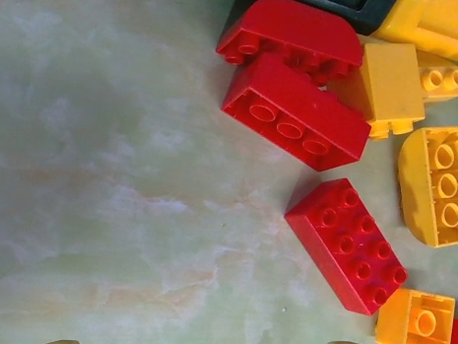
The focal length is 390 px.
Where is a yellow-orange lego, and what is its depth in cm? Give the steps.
Location: (435, 173)
Endpoints: (429, 128), (443, 246)
Span in pixels = √((443 − 429)² + (246 − 128)²) = 119 px
True span ≈ 6.4 cm
Depth = focal length × true span / span in pixels = 390 × 6.4 / 119 = 21.0 cm
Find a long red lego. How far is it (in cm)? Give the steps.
Location: (330, 221)
Endpoints: (312, 192), (384, 301)
Span in pixels = √((384 − 312)² + (301 − 192)²) = 131 px
True span ≈ 6.4 cm
Depth = focal length × true span / span in pixels = 390 × 6.4 / 131 = 19.1 cm
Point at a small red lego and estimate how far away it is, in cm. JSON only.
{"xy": [314, 40], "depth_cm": 17.3}
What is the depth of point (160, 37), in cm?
18.4
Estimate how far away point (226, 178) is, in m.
0.19
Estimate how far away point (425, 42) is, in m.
0.20
